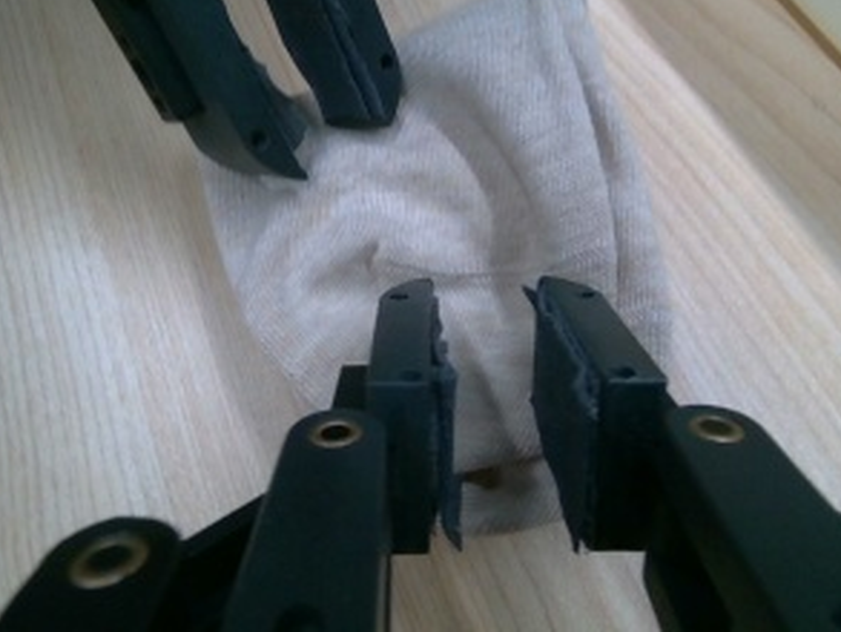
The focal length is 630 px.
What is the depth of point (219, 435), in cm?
12.2
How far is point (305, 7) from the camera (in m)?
0.115
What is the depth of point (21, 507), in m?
0.116
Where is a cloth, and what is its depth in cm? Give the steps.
Location: (480, 196)
Edges: (399, 111), (530, 524)
Size in the image = √((530 − 399)² + (524 − 111)²) = 433 px
Actual size ≈ 7.9 cm
Depth = focal length × actual size / size in the image = 630 × 7.9 / 433 = 11.5 cm
